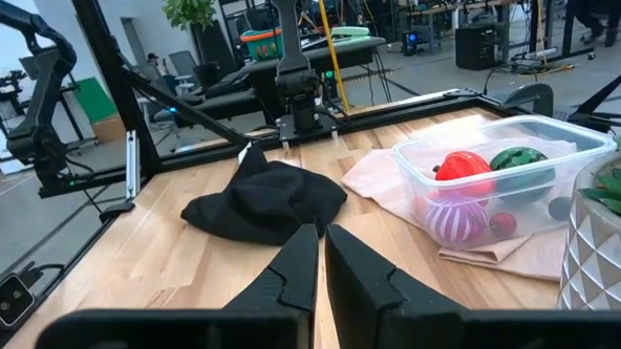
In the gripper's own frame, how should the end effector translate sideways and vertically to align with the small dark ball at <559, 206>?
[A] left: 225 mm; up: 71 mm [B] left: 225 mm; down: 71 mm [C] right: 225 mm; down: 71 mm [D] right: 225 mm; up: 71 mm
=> C
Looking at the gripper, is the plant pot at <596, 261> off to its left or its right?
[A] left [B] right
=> B
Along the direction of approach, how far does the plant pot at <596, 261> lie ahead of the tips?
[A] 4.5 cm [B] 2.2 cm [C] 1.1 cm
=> A
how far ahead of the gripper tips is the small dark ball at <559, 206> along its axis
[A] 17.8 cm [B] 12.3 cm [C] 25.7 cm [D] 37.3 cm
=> A
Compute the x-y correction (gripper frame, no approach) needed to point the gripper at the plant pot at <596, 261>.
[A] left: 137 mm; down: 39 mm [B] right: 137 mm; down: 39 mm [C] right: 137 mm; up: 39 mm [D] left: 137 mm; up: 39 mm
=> B
